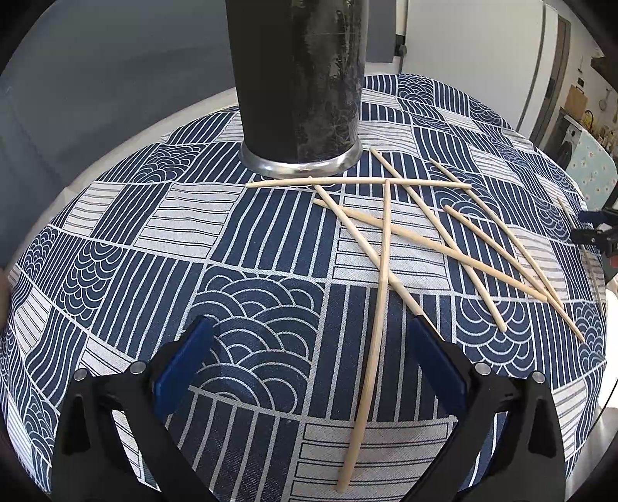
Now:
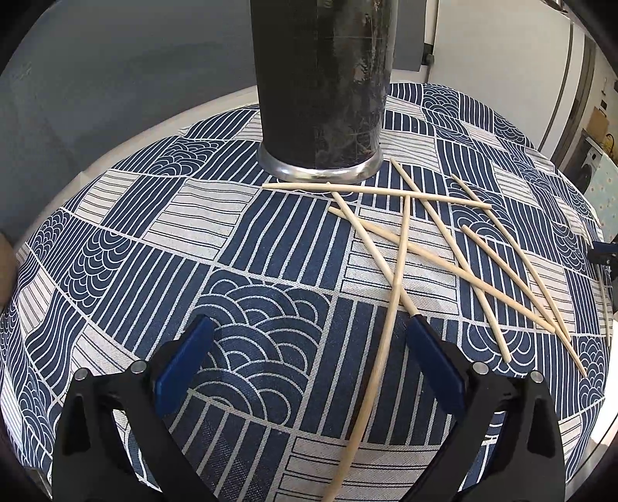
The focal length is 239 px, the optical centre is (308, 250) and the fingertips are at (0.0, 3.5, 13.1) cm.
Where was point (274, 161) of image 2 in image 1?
[256, 159]
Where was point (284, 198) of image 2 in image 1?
[269, 193]
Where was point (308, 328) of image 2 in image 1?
[305, 315]
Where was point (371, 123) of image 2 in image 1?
[349, 115]
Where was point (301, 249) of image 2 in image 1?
[291, 240]
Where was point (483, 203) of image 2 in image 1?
[463, 183]
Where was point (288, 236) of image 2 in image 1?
[277, 230]
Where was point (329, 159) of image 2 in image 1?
[310, 153]
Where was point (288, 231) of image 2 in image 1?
[277, 225]
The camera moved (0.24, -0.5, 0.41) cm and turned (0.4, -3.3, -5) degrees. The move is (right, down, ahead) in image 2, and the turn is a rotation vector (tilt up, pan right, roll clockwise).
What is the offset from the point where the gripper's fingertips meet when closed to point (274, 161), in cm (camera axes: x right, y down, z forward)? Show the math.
Match in image 1: (256, 159)
Lens distortion: small
Corrected for the turn = (256, 159) rotated by (-0.4, 3.3, 5) degrees = (278, 158)
Parallax in x = 278 − 274 = 4 px, too small to triangulate
Estimated depth ≈ 18.6 cm
Right of the camera ≈ -2.8 cm
Down from the camera ≈ -7.3 cm
From the fingertips = (right, down, depth) − fingertips = (-2.8, -7.3, 18.6) − (0.0, 3.5, 13.1) = (-2.8, -10.8, 5.5) cm
Would closing now pinch that exact spot? no
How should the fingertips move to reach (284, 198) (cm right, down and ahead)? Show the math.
Match in image 1: (269, 193)
Lens distortion: small
Corrected for the turn = (269, 193) rotated by (-0.4, 3.3, 5) degrees = (288, 193)
Parallax in y = 193 − 198 = -5 px, too small to triangulate
Estimated depth ≈ 17.1 cm
Right of the camera = (x − centre x) × depth ÷ focal length = (284 − 308) × 17.1 ÷ 239 = -1.7 cm
Down from the camera = (y − centre y) × depth ÷ focal length = (198 − 250) × 17.1 ÷ 239 = -3.7 cm
From the fingertips = (right, down, depth) − fingertips = (-1.7, -3.7, 17.1) − (0.0, 3.5, 13.1) = (-1.7, -7.2, 4.0) cm
Would closing now pinch that exact spot? no
